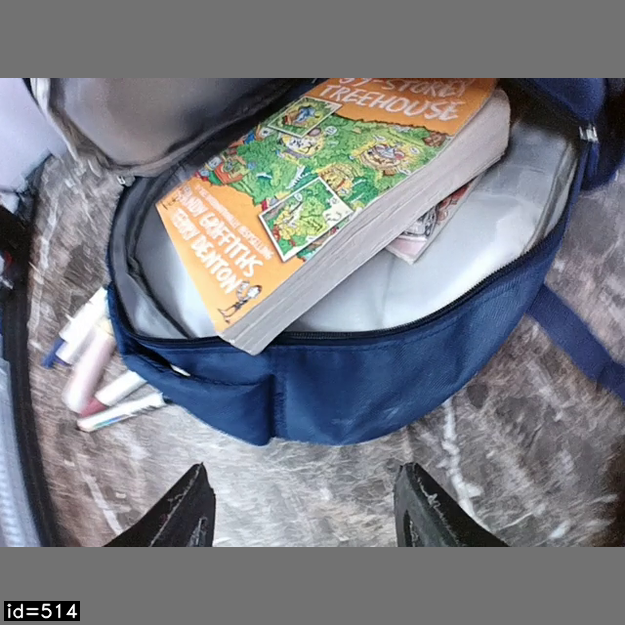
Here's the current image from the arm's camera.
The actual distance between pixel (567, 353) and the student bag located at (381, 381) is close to 5.4 inches.
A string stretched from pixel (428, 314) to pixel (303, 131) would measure 5.2 inches.
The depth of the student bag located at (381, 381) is 6.5 inches.
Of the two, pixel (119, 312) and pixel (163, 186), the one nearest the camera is pixel (119, 312).
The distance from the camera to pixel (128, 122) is 5.6 inches.
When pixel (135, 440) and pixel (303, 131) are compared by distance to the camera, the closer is pixel (303, 131).
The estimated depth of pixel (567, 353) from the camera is 6.8 inches.
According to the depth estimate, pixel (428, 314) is 6.5 inches from the camera.
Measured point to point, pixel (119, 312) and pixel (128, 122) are 4.4 inches apart.
